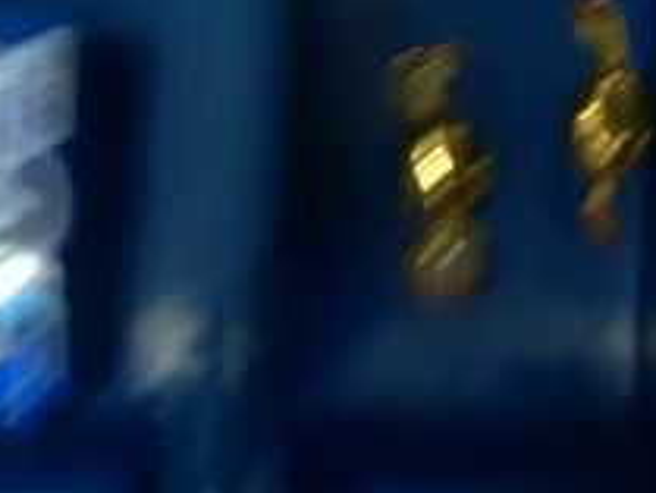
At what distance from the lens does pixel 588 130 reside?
0.782 feet

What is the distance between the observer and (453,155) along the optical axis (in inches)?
9.32

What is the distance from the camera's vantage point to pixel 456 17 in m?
0.246

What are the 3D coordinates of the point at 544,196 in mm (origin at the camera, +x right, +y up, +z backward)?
(53, 12, -243)

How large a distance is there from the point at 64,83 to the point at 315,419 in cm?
9.4

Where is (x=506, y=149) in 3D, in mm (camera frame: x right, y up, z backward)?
(44, 23, -244)

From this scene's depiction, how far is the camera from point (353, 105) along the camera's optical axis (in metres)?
0.246

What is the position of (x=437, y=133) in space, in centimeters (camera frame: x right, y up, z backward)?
(2.6, 2.6, -23.9)

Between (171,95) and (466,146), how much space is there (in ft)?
0.226

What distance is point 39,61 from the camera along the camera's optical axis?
0.664ft

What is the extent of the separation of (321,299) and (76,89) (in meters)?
0.073

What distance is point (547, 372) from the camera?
0.241m

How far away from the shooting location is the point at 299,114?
24.2 cm

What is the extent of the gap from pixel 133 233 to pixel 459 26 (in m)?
0.090

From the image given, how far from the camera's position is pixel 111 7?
247 millimetres

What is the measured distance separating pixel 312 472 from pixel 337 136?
78 mm

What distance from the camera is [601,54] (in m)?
0.244
